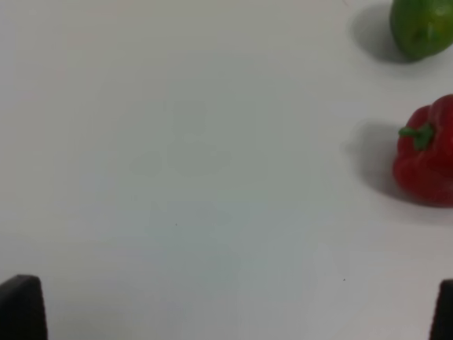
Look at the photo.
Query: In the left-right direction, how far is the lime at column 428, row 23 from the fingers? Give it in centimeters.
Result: right by 17.7 centimeters
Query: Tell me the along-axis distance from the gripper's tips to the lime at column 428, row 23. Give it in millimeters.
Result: roughly 337 millimeters
